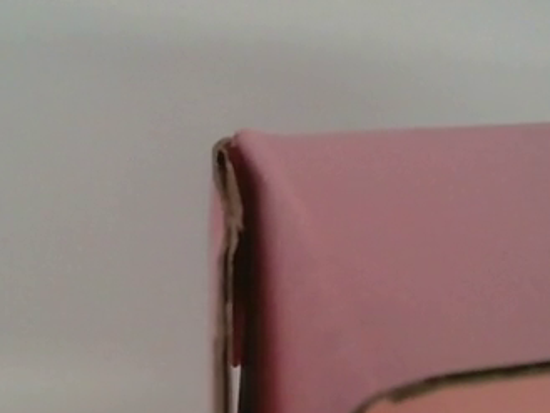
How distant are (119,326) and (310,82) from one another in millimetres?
189

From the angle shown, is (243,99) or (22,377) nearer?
(22,377)

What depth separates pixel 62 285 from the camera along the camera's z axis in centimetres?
29.9

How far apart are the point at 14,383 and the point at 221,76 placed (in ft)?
0.675

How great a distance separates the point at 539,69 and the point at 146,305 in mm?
314

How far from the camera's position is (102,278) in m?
0.306

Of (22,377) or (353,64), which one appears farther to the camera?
(353,64)

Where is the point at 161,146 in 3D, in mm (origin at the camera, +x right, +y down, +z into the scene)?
(-61, -31, 352)

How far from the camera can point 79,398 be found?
0.275 metres

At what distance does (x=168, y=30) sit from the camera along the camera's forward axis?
394mm

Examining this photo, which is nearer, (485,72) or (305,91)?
(305,91)

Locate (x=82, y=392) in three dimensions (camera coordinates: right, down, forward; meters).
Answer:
(-0.084, 0.081, 0.276)

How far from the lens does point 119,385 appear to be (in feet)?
0.925

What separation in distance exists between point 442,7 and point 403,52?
2.25 inches

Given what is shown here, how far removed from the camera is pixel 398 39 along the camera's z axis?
43.8 cm

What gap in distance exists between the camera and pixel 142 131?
353mm

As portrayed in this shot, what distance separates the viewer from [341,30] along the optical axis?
16.89 inches

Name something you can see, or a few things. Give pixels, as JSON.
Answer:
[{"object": "paper box", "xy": [522, 258]}]
